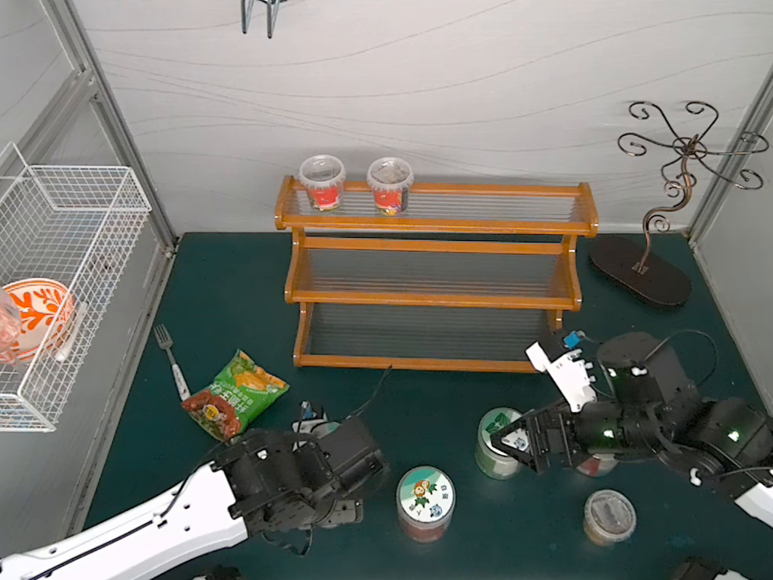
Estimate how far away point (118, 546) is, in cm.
44.0
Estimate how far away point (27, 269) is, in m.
0.753
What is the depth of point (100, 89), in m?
0.971
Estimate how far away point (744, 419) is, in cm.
50.4
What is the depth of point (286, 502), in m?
0.489
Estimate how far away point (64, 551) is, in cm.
43.2
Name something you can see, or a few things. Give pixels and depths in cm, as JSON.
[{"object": "orange patterned bowl", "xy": [45, 309], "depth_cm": 69.0}, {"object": "white handled fork", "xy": [165, 339], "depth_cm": 106.4}]
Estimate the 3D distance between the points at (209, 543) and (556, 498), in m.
0.523
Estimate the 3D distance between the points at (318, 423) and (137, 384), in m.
0.514
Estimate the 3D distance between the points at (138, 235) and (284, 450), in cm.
44.8
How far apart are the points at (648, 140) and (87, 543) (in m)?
0.957
